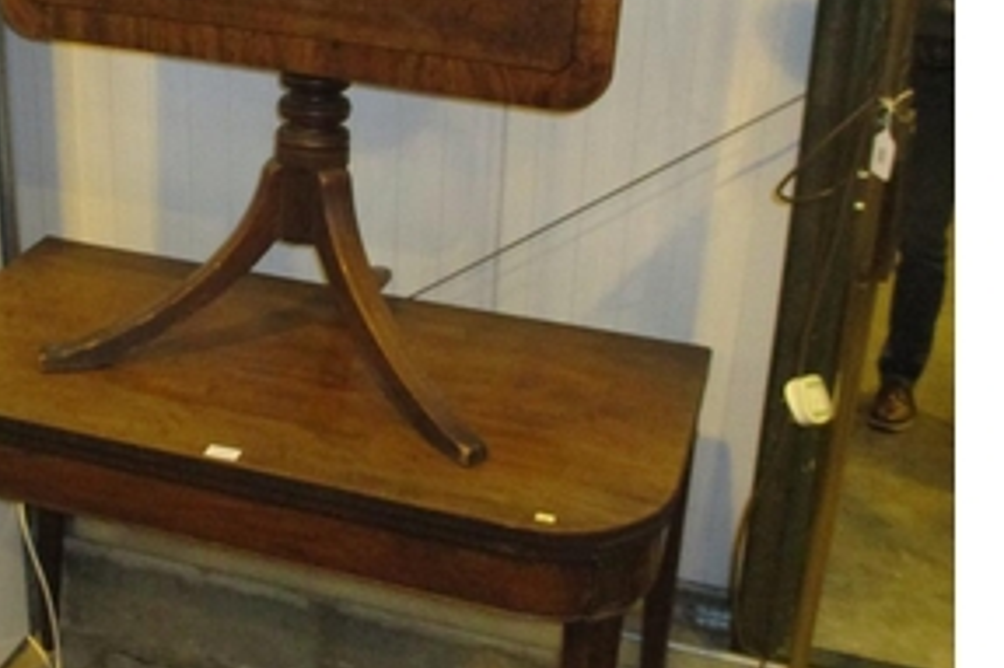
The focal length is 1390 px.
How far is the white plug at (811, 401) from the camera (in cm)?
133.9
